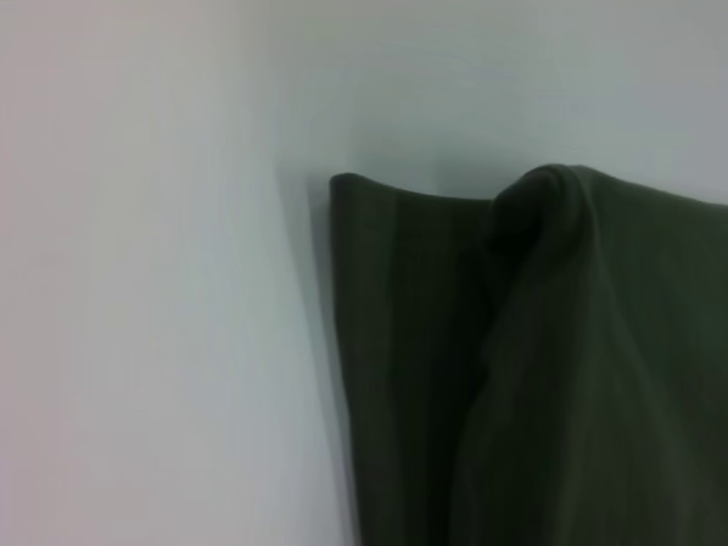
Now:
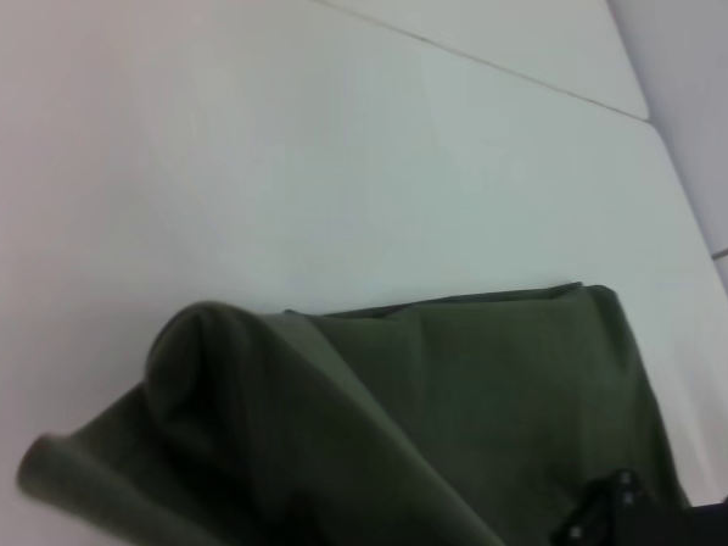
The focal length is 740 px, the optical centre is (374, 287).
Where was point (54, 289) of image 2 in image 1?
[541, 132]
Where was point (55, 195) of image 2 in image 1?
[544, 40]
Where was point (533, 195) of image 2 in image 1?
out of view
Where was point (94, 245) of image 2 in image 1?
[575, 97]
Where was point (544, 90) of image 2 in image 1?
out of view
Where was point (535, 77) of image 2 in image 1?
out of view
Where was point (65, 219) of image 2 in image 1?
[551, 65]
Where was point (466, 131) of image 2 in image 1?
out of view
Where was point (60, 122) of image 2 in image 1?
out of view
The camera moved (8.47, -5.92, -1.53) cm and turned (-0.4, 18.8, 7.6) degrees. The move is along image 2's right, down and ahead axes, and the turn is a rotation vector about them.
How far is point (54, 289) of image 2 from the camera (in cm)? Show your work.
Match in image 1: (541, 132)
Lens distortion: small
Corrected for the turn = (541, 132) rotated by (0.4, -18.8, -7.6) degrees = (274, 124)
Parallax in x = 274 - 54 = 220 px
Pixels from centre = 274 - 374 = -100 px
Depth = (focal length * move right - pixels from centre * move ahead) / parallax = (740 * 8.47 - (-100) * (-1.53)) / 220 = (6267.8 - 153) / 220 = 6114.8 / 220 = 27.8 cm
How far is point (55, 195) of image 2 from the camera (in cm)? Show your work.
Match in image 1: (544, 40)
Lens distortion: small
Corrected for the turn = (544, 40) rotated by (0.4, -18.8, -7.6) degrees = (265, 34)
Parallax in x = 265 - 55 = 210 px
Pixels from centre = 265 - 374 = -109 px
Depth = (focal length * move right - pixels from centre * move ahead) / parallax = (740 * 8.47 - (-109) * (-1.53)) / 210 = (6267.8 - 166.77) / 210 = 6101.03 / 210 = 29.1 cm
